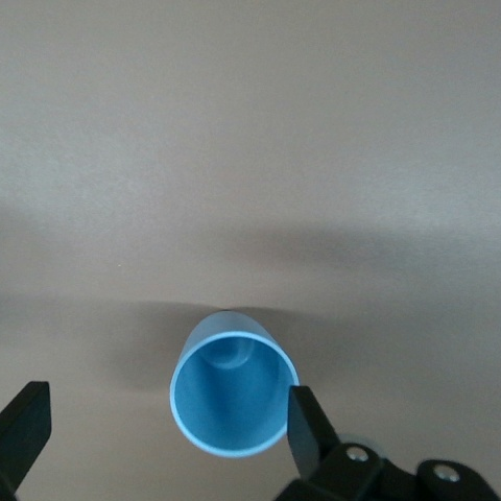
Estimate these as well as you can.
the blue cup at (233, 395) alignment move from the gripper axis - right by 39mm, then down by 58mm
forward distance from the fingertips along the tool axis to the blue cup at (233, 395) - 141mm
